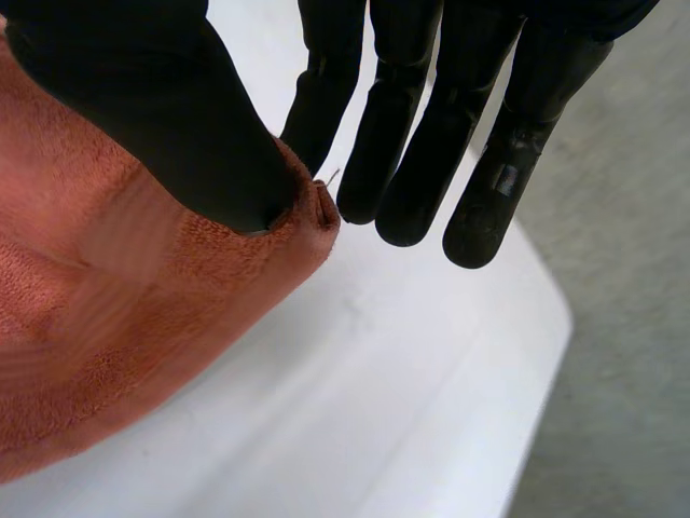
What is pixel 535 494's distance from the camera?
0.857 meters

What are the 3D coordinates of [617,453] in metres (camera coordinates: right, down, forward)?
(0.464, 0.333, 0.706)

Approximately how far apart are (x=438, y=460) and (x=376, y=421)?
73 millimetres

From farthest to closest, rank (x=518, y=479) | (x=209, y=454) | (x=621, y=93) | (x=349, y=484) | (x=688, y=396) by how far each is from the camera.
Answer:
(x=688, y=396) > (x=621, y=93) > (x=518, y=479) > (x=349, y=484) > (x=209, y=454)

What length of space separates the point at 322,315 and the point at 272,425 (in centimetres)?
9.4

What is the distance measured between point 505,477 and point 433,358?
0.132 meters

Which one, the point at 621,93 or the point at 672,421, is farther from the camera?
the point at 672,421

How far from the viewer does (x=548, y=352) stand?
547 millimetres

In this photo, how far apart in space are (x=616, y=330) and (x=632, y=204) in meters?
0.196

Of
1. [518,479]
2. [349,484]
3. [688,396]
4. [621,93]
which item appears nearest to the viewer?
[349,484]

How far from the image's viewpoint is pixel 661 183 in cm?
52.1

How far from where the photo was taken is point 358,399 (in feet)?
1.089

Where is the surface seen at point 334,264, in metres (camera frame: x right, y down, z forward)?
(-0.006, 0.008, 0.370)

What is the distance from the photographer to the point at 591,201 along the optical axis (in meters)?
0.575

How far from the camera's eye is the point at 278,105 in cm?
40.2

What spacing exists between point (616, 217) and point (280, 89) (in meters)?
0.468

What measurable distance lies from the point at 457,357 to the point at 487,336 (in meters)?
0.068

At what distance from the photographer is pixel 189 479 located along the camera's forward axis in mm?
240

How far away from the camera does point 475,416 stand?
40.9 centimetres

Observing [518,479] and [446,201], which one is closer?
[518,479]

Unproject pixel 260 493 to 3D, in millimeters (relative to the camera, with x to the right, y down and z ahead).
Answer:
(-50, 147, 261)

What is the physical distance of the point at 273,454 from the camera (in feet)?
0.900
